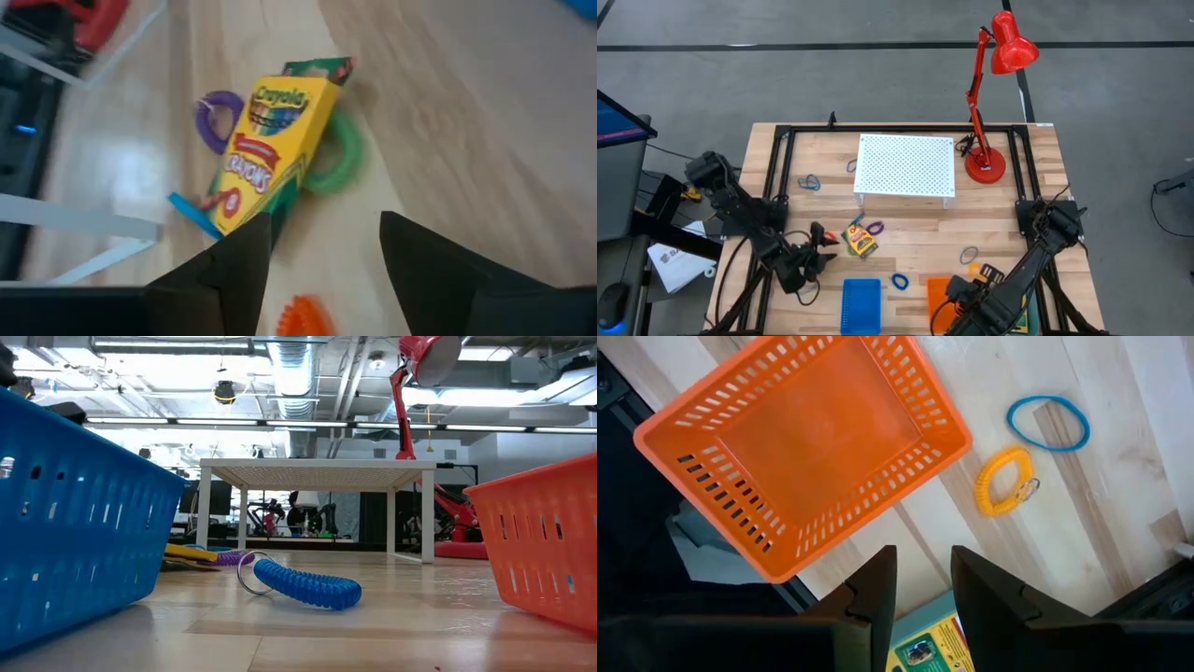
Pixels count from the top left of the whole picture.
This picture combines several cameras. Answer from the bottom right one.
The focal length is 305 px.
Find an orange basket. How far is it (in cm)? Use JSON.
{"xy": [803, 447], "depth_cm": 22.3}
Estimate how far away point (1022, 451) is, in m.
0.246
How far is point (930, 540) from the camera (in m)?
0.259
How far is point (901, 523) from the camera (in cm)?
25.1
